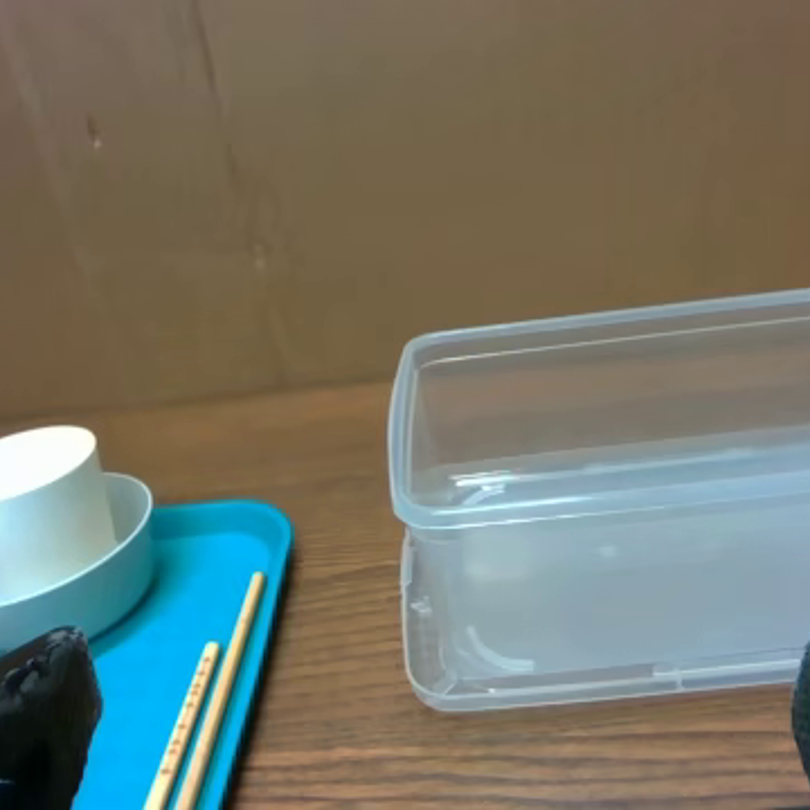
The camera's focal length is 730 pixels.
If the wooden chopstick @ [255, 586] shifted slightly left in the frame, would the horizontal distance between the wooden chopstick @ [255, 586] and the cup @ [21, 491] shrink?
yes
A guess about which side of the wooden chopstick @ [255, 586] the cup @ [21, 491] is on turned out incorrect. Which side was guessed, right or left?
right
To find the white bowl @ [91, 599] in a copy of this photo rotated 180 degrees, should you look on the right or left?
right
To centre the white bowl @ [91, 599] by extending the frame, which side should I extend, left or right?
left
